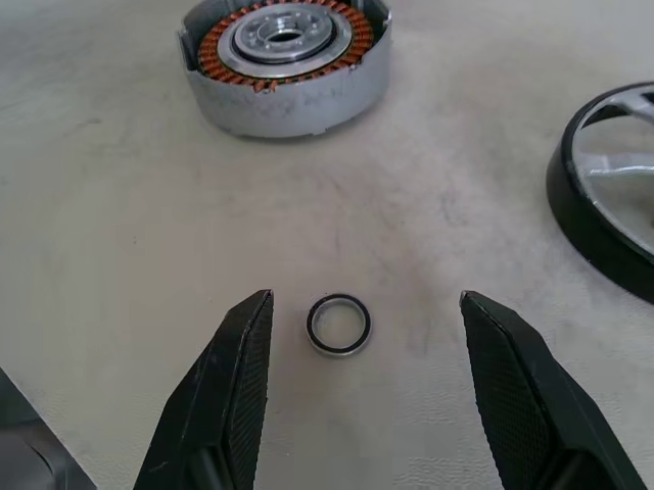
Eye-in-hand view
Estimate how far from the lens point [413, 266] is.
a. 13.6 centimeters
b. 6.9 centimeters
a
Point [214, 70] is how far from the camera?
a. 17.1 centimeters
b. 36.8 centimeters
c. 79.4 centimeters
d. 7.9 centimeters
a
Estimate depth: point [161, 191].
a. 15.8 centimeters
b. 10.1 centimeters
a
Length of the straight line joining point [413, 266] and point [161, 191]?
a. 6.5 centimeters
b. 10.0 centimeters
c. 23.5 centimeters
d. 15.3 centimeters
b
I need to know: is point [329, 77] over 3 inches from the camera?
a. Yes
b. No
a
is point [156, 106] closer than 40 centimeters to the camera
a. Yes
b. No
a
